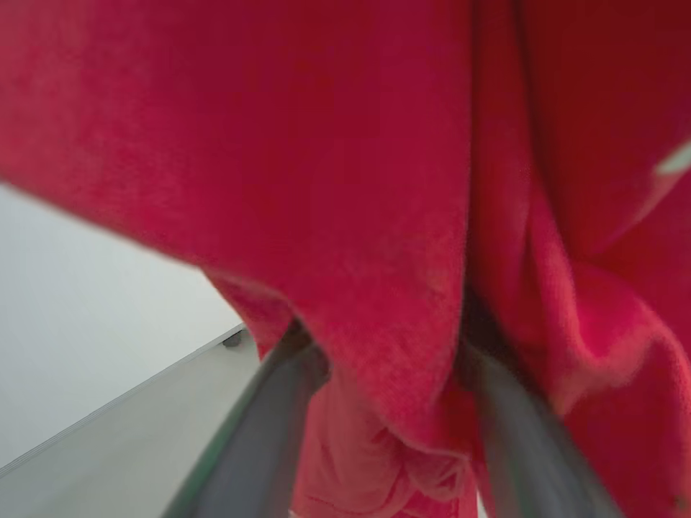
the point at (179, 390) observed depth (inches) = 32
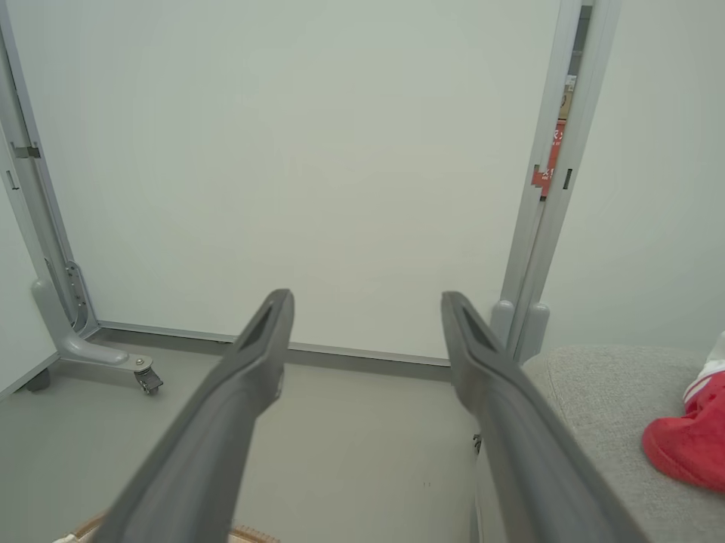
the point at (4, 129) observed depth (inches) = 25
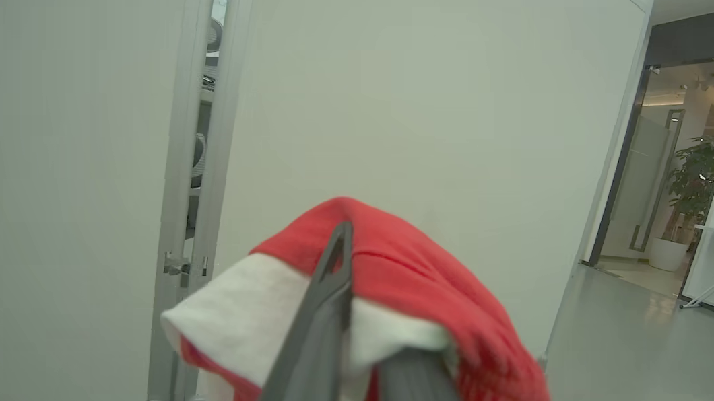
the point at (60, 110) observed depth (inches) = 17
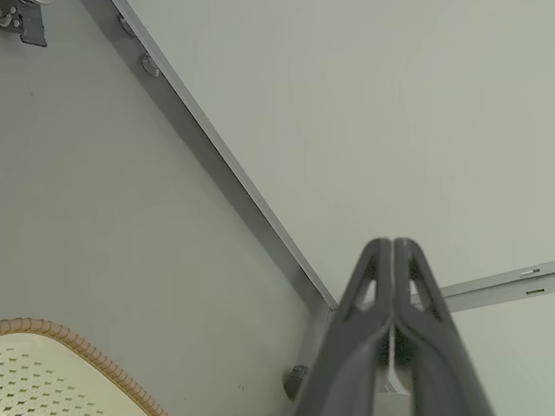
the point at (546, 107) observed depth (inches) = 24
